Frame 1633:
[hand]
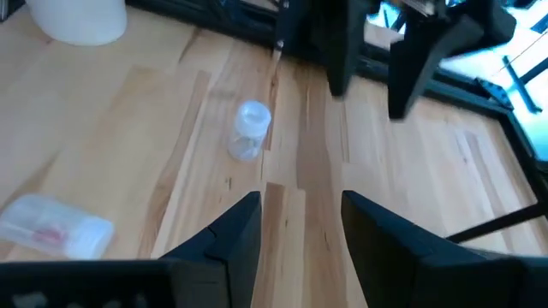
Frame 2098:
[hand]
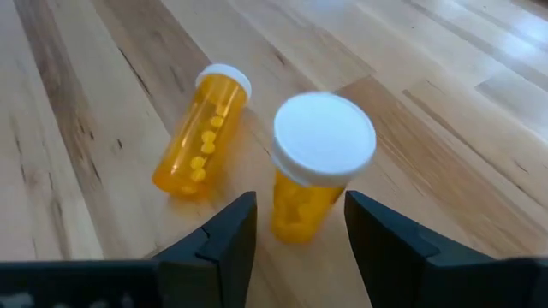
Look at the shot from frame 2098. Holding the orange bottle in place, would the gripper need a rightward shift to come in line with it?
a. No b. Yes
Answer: a
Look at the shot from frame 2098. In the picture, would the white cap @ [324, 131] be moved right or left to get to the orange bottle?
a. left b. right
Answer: a
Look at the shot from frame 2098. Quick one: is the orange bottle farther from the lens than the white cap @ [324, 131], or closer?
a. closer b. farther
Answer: b
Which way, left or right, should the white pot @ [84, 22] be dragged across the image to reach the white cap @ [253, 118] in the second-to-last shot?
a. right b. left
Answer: a
